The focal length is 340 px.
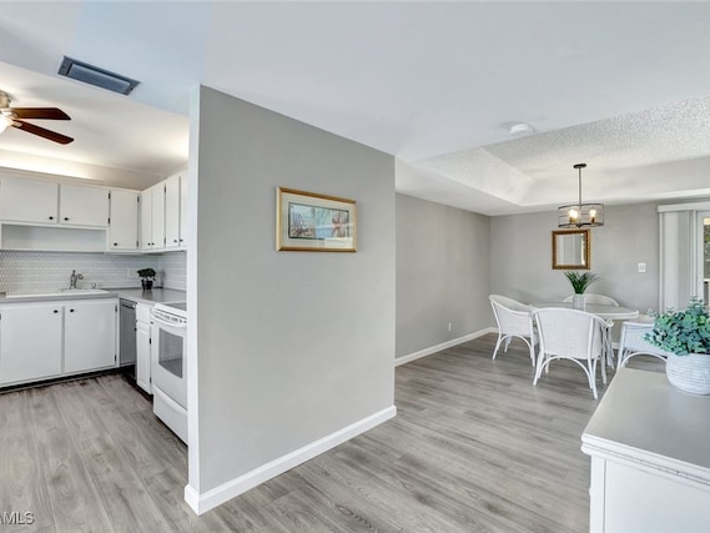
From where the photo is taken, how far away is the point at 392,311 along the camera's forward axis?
299cm

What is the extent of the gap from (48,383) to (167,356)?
2028 millimetres

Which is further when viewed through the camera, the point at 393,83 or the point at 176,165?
the point at 176,165

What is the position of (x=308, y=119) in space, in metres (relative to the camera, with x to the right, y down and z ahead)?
(-0.30, -0.95, 2.22)

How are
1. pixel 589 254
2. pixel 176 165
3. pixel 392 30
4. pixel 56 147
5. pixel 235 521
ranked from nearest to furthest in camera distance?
pixel 392 30 → pixel 235 521 → pixel 56 147 → pixel 176 165 → pixel 589 254

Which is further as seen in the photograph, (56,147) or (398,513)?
(56,147)

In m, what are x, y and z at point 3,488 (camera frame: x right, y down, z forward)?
(-1.98, 1.25, 1.88)

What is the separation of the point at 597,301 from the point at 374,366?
12.8 feet

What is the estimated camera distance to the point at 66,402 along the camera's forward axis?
9.92ft

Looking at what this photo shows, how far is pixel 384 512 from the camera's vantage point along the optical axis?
1805 millimetres

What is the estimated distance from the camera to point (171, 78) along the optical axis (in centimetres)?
170

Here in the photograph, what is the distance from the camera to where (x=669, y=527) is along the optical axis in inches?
36.1

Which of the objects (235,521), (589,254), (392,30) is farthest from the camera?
(589,254)

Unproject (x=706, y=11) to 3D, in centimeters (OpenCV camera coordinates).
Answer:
(130, -94, 131)

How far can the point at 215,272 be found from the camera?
71.7 inches

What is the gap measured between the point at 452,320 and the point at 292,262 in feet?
12.9

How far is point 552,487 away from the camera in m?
2.02

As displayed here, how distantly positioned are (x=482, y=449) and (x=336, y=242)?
1.78 meters

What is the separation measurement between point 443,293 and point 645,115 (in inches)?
121

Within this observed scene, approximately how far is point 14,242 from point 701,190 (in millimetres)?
7739

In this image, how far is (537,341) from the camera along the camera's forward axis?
4778 mm

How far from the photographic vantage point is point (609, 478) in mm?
999

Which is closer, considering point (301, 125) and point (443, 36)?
point (443, 36)
